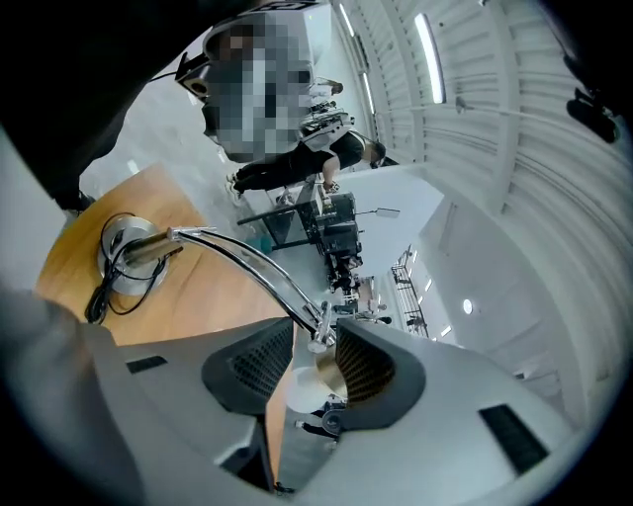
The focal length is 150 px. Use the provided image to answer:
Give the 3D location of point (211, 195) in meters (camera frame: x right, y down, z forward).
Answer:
(-0.977, -0.511, 1.198)

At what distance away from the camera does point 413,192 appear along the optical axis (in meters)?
2.430

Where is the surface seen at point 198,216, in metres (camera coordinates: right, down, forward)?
(-0.336, -0.094, 0.362)

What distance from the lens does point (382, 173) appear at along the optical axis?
7.382 feet

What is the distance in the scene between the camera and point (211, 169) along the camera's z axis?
119.7 cm

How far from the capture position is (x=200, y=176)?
108.0 centimetres

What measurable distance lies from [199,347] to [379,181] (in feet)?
9.403

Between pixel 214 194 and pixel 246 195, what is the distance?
481 mm

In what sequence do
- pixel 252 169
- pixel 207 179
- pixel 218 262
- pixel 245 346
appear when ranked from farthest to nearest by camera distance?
pixel 252 169
pixel 207 179
pixel 218 262
pixel 245 346

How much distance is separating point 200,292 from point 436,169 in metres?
2.980

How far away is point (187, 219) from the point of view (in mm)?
328

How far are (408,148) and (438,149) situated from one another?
99.9 centimetres

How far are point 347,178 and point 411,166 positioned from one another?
1.177 m

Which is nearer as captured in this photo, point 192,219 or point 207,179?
point 192,219

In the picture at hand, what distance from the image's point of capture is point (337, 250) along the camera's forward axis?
3.652m

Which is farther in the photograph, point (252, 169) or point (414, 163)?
point (414, 163)

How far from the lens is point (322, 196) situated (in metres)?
2.061

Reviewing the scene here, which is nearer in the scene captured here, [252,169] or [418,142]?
[252,169]

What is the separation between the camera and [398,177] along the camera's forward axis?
2255 mm

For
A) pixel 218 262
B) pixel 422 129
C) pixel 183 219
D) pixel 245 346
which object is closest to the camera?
pixel 245 346

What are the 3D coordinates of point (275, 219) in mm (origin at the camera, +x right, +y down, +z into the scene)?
(-462, -345, 1694)

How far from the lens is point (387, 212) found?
8.136ft

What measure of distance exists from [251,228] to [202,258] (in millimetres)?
1421
